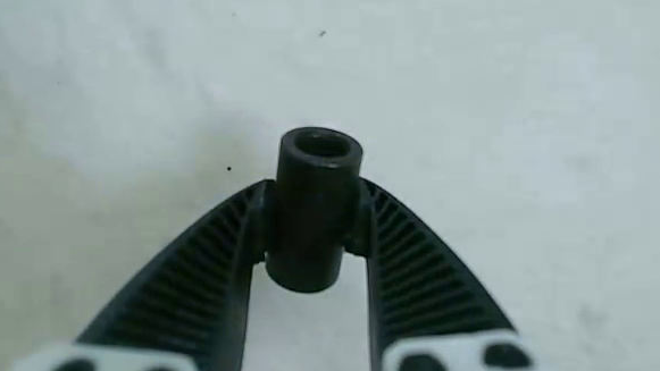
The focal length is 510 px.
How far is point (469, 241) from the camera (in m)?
0.161
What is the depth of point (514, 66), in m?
0.161
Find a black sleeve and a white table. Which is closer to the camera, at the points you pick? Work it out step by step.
Black sleeve: at (315, 210), depth ≈ 11.7 cm
White table: at (470, 1), depth ≈ 16.1 cm
Comparison: 11.7 < 16.1
Answer: black sleeve
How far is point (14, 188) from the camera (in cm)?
15.8
